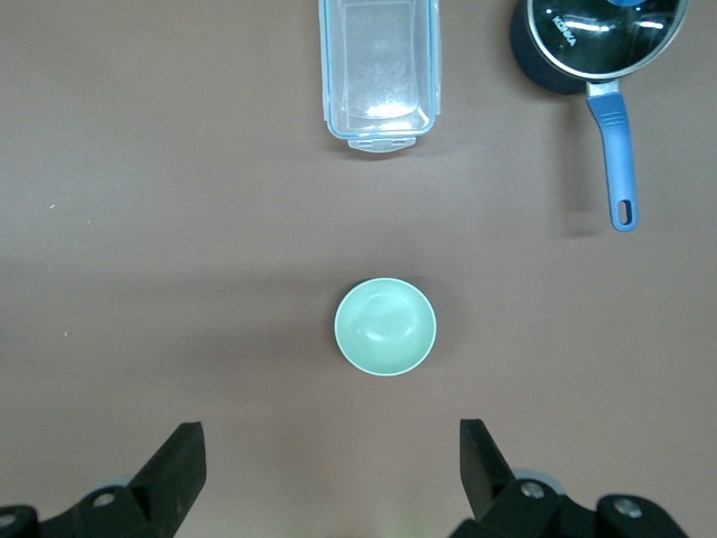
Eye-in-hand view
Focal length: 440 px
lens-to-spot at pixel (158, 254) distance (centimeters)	63.1
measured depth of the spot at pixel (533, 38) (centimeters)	49.9
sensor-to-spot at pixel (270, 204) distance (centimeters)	61.2
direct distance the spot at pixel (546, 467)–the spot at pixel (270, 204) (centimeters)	56.0
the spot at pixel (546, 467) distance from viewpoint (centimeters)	64.1
